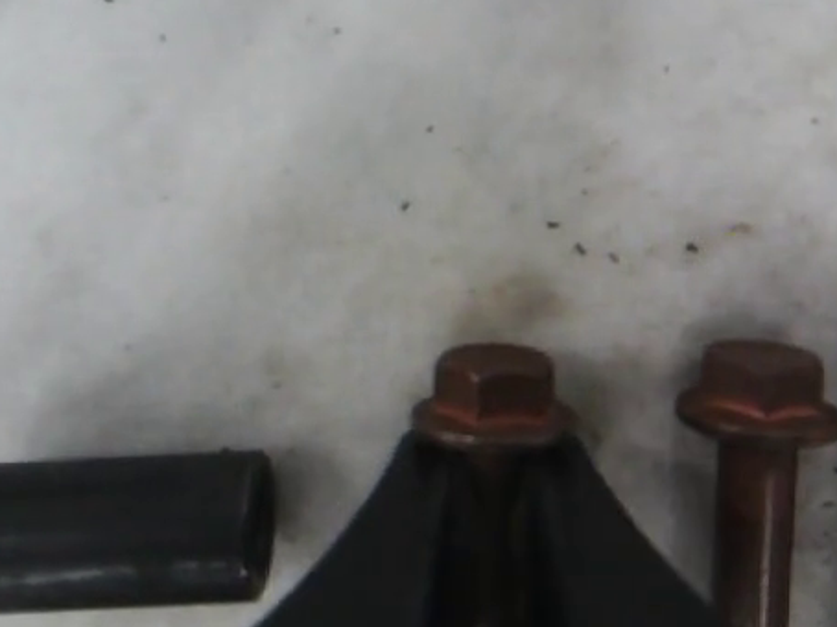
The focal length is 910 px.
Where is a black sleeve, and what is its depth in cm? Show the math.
Location: (109, 530)
Edges: (109, 458), (117, 607)
Apparent size = sqrt((117 - 109)^2 + (607 - 458)^2) = 149 px
True size: about 1.7 cm
Distance = focal length * true size / apparent size = 910 * 1.7 / 149 = 10.4 cm
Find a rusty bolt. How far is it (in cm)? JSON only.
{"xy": [496, 390], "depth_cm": 10.5}
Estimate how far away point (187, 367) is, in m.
0.120
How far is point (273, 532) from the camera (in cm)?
11.9
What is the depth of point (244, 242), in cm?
11.9
